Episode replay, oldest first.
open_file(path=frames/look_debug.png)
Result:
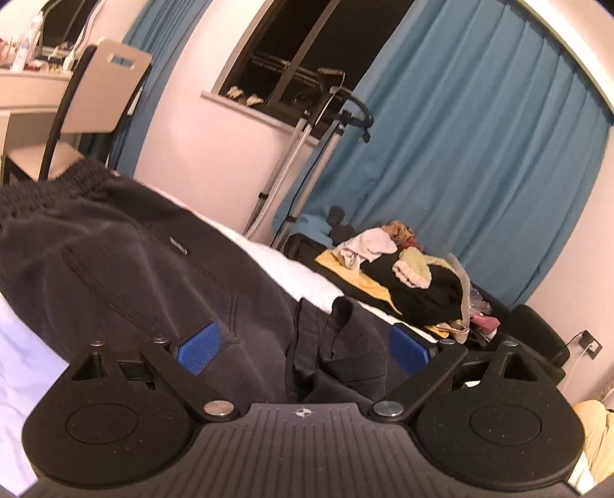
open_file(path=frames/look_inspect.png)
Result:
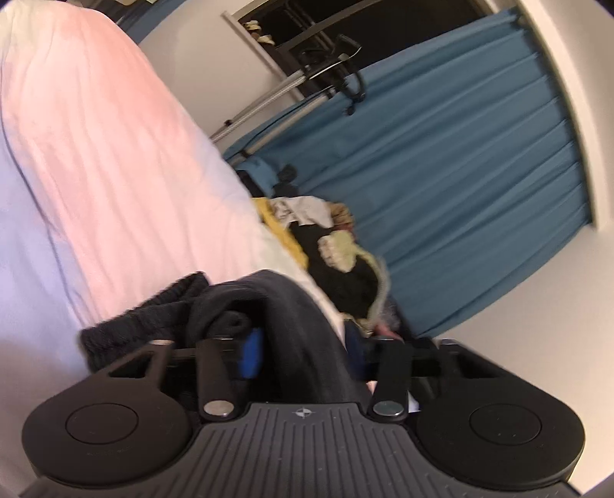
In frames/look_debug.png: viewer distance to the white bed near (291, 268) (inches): 19.3
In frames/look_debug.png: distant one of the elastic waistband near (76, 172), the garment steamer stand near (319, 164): garment steamer stand
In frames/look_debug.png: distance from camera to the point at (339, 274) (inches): 40.4
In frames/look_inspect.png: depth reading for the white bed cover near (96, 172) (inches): 7.5
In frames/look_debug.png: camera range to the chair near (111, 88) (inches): 27.5
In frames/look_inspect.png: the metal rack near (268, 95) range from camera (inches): 39.8
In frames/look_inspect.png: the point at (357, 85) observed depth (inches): 40.4
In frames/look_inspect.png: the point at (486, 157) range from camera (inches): 51.3
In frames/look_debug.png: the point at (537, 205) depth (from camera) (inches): 50.9
